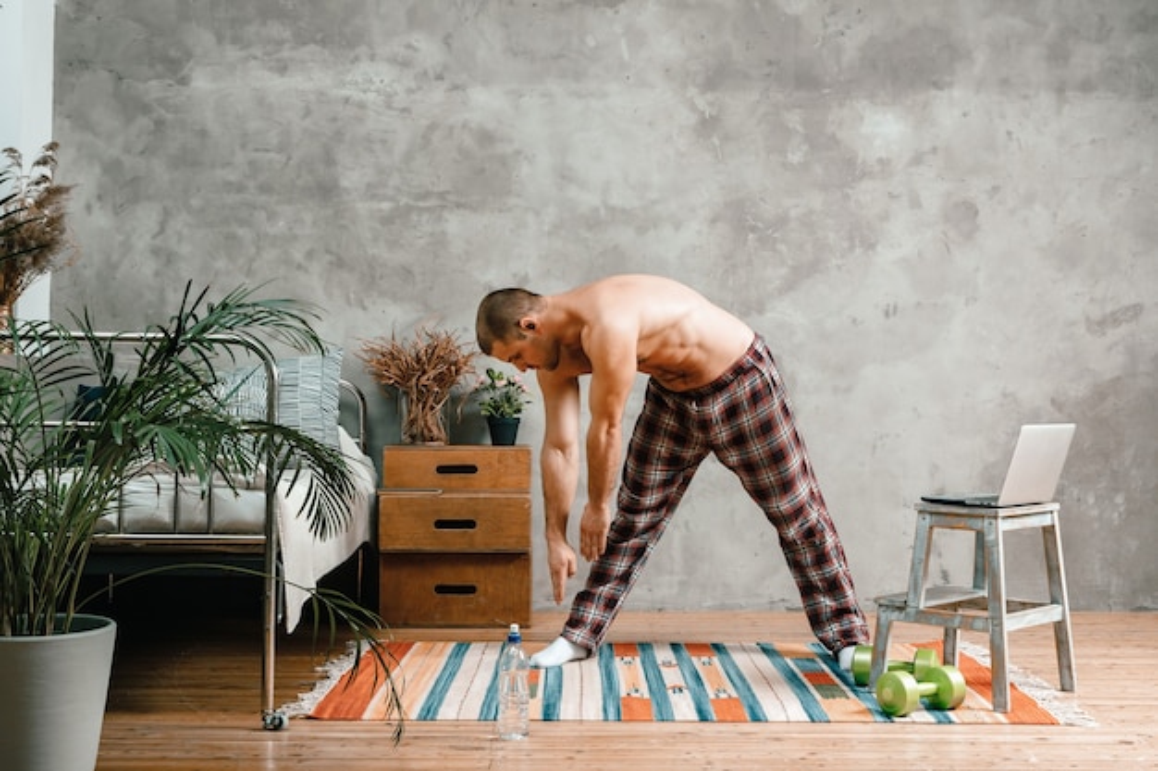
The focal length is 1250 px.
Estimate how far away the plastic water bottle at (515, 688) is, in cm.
310.2
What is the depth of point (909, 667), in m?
3.44
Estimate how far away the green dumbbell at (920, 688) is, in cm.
317.6
